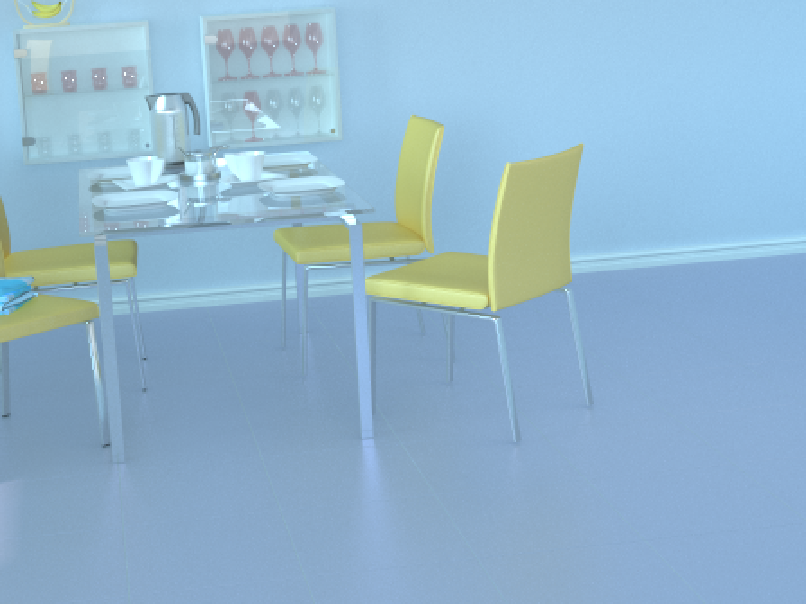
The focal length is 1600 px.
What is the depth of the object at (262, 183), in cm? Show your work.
Endpoints: (222, 176), (289, 177)
Physical size ≈ 18.6 cm
Apparent size = √((289 − 222)² + (177 − 176)²) = 67 px
Depth = focal length × physical size ÷ apparent size = 1600 × 18.6 ÷ 67 = 444.2 cm
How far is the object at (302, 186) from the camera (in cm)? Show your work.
Endpoints: (259, 188), (345, 182)
Physical size ≈ 23.1 cm
Apparent size = √((345 − 259)² + (188 − 182)²) = 86 px
Depth = focal length × physical size ÷ apparent size = 1600 × 23.1 ÷ 86 = 429.8 cm
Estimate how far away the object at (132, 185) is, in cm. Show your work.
Endpoints: (103, 184), (175, 183)
Physical size ≈ 20.5 cm
Apparent size = √((175 − 103)² + (184 − 183)²) = 72 px
Depth = focal length × physical size ÷ apparent size = 1600 × 20.5 ÷ 72 = 455.6 cm
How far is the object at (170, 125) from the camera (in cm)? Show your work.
Endpoints: (173, 92), (173, 167)
Physical size ≈ 23.1 cm
Apparent size = 167 − 92 = 75 px
Depth = focal length × physical size ÷ apparent size = 1600 × 23.1 ÷ 75 = 492.8 cm
